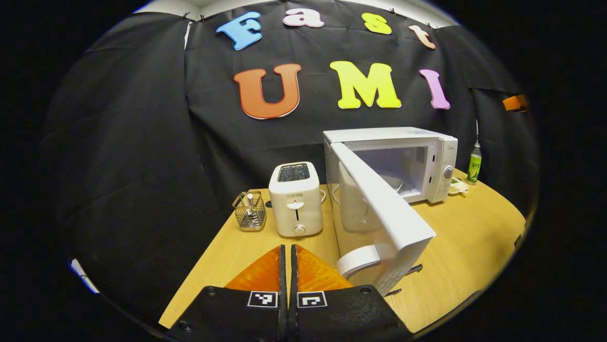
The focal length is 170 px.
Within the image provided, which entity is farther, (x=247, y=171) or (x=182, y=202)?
(x=247, y=171)

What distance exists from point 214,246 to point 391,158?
667 millimetres

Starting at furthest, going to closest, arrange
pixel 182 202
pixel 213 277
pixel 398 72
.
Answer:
pixel 398 72
pixel 182 202
pixel 213 277

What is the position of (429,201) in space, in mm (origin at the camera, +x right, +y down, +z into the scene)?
(432, 114, 451)

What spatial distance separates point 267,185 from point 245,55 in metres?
0.72

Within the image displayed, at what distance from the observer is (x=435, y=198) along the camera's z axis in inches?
16.36

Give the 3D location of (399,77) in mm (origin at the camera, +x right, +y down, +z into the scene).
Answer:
(511, -551, 649)

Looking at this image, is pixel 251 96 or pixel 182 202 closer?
pixel 182 202

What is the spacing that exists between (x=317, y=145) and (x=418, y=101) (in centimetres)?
62.6

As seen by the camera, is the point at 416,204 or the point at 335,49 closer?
the point at 416,204

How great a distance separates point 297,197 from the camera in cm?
36.0

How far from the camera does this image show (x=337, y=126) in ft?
2.35

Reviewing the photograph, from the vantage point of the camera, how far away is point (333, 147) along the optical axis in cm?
33.6

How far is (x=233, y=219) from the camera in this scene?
0.50 m

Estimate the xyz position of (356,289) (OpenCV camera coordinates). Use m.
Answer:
(0.029, 0.069, 0.064)

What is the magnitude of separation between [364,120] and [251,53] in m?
0.65

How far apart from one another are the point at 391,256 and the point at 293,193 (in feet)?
0.93

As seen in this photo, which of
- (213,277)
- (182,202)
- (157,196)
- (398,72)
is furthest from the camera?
(398,72)

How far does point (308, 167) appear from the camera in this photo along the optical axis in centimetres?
48.0

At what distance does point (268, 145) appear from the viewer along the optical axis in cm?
71.1

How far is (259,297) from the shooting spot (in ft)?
0.19

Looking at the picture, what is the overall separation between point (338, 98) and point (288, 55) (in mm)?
334

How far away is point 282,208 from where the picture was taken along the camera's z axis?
37.0cm
